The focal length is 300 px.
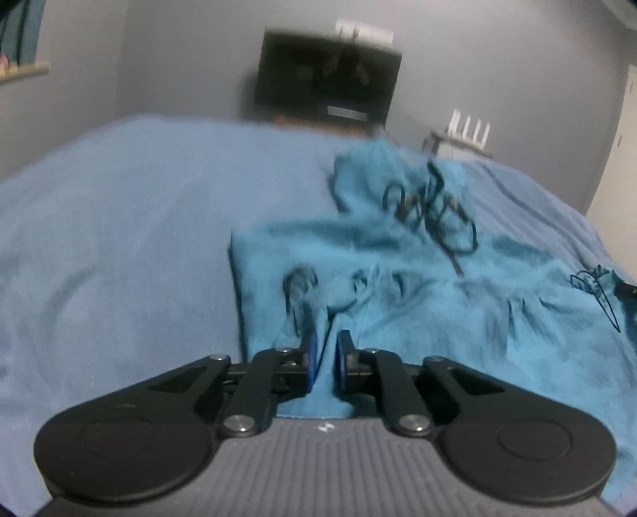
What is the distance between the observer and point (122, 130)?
666 mm

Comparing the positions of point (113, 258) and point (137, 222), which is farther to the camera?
point (137, 222)

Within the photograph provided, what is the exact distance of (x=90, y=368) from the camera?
0.531 feet

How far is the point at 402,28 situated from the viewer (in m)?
1.400

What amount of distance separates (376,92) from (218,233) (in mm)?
1601

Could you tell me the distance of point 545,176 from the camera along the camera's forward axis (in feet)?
6.098

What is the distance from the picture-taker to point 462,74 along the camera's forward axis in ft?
5.050

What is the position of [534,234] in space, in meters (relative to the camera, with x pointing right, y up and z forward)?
(0.519, 0.067, 0.579)

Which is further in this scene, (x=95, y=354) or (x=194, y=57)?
(x=194, y=57)

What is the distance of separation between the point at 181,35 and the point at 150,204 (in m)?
1.936

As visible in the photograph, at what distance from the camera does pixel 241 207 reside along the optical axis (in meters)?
0.405

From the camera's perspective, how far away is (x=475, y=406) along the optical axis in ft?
0.200

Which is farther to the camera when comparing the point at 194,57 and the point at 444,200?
the point at 194,57

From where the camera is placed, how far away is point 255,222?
381 millimetres

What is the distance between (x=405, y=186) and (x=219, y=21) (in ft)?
6.303

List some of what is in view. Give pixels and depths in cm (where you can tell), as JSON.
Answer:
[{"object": "teal garment", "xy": [398, 278]}, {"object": "bed", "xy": [120, 223], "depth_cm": 31.2}, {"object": "dark wall-mounted screen", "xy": [327, 76], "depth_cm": 145.8}]

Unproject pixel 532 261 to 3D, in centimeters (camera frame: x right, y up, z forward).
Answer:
(36.8, 0.0, 41.9)

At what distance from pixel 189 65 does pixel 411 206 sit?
1.966 meters
